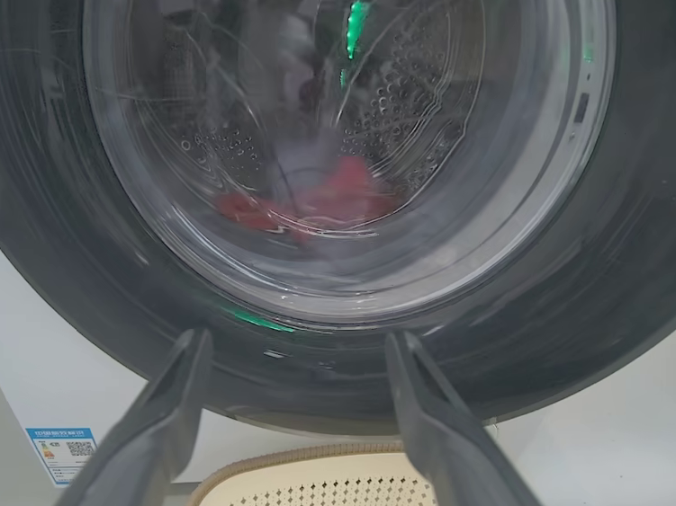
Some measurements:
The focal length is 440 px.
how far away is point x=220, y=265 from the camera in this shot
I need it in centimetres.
34.0 centimetres
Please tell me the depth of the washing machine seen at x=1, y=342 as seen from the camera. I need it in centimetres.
34.0 centimetres
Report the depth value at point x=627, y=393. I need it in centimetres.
72.0 centimetres
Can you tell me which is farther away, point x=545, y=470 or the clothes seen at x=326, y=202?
point x=545, y=470
